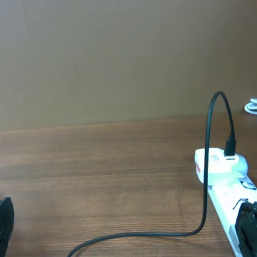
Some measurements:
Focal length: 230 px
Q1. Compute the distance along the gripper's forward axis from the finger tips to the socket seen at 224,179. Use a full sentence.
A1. Projected onto the approach axis, the distance from the fingertips to the socket seen at 224,179 comes to 7.9 inches.

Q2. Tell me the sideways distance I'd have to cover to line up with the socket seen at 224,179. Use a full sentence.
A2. The left/right displacement of the socket seen at 224,179 relative to the tool tip is 5.5 inches to the right.

